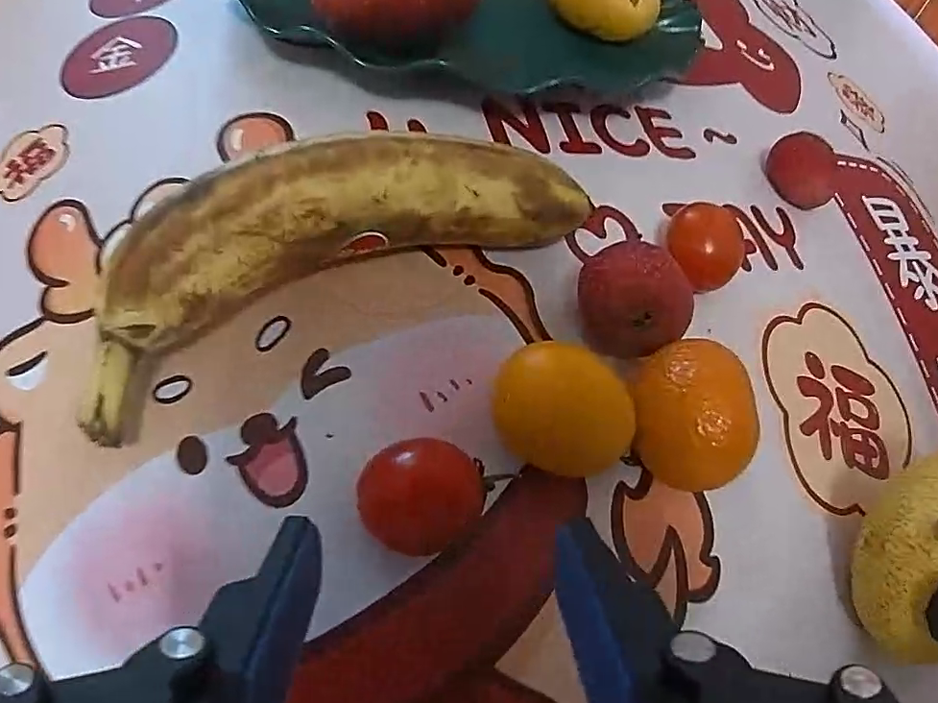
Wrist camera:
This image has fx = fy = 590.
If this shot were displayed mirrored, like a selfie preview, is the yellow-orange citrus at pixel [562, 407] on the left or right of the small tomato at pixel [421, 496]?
left
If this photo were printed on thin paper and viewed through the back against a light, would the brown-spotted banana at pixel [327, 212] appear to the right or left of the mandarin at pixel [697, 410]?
right
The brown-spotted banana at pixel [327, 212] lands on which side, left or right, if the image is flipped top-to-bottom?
left
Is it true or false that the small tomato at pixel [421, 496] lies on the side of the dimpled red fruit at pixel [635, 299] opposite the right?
true
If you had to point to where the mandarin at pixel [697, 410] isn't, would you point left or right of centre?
left
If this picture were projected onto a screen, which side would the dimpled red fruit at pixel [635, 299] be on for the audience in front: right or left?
right
